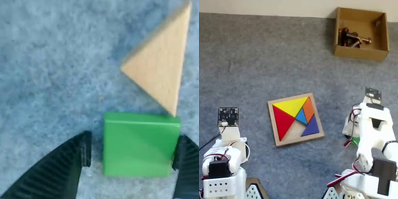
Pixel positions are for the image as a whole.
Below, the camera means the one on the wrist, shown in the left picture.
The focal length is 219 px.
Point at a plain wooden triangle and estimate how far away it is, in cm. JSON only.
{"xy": [162, 65], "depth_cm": 7.9}
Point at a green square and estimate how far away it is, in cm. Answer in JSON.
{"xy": [140, 144], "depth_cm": 10.4}
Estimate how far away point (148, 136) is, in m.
0.102
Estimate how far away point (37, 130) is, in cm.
10.7
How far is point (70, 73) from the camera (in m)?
0.093
